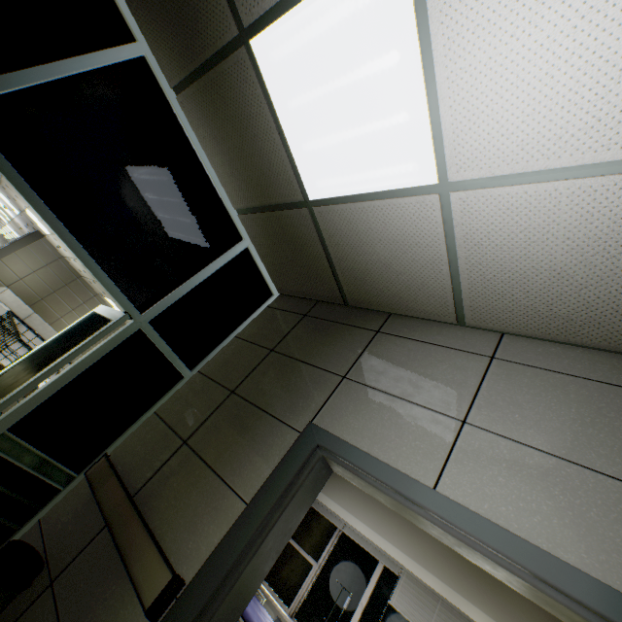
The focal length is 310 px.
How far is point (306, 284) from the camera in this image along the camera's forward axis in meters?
3.03

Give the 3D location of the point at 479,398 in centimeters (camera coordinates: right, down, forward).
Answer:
(94, 49, 173)

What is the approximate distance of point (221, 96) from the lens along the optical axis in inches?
85.0

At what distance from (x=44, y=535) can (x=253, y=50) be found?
338cm

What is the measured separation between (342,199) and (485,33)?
3.53ft

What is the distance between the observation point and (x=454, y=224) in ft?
5.65

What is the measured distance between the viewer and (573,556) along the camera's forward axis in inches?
45.0

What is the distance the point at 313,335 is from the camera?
2.72m

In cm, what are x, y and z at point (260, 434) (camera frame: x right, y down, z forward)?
(-34, 84, 210)

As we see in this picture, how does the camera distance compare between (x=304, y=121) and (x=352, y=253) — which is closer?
(x=304, y=121)

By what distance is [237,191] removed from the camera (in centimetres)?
275

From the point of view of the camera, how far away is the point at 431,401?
1.83 meters

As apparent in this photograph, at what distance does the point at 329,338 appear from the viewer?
8.56 ft

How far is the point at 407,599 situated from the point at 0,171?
6.99 m

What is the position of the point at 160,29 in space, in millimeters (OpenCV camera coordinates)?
(-1015, -1901, 2102)

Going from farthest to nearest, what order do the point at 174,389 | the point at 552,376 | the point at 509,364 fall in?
1. the point at 174,389
2. the point at 509,364
3. the point at 552,376

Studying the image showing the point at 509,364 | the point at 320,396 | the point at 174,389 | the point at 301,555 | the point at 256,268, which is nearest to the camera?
the point at 509,364

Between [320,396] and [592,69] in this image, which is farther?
[320,396]

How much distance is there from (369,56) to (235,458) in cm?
235

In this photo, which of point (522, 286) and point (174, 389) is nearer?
point (522, 286)

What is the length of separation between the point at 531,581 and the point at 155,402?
270 cm

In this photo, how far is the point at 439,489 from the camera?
147 centimetres

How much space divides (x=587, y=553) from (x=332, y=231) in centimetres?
209
